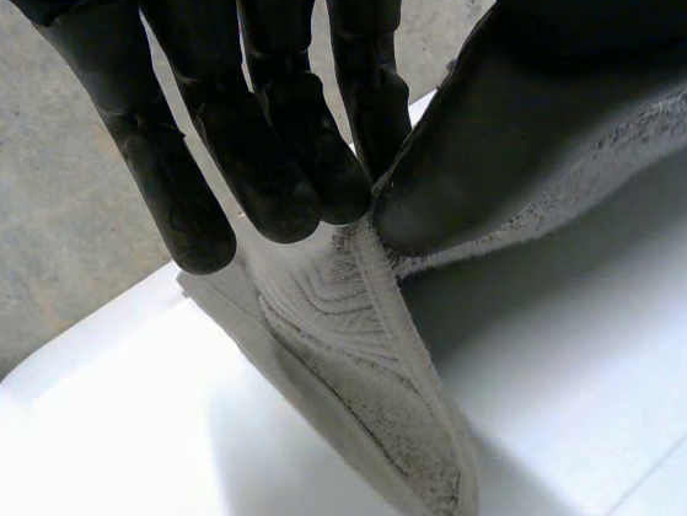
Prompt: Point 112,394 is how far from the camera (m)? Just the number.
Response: 0.350

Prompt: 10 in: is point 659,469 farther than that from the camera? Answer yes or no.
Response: no

